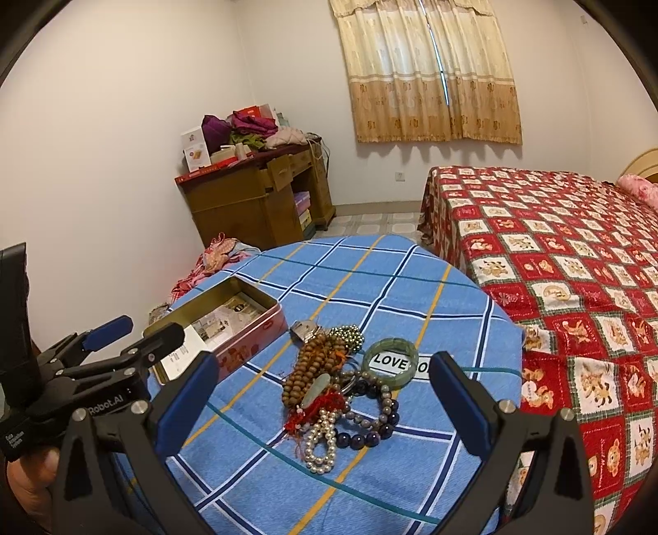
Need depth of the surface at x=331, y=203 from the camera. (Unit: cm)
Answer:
230.2 cm
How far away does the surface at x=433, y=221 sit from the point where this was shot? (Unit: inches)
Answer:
47.2 in
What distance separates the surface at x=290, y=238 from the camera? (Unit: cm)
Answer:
152.9 cm
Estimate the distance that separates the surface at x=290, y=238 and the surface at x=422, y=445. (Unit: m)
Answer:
1.441 m
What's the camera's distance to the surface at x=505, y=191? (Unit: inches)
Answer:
27.6 in
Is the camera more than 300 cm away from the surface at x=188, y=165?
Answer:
nope
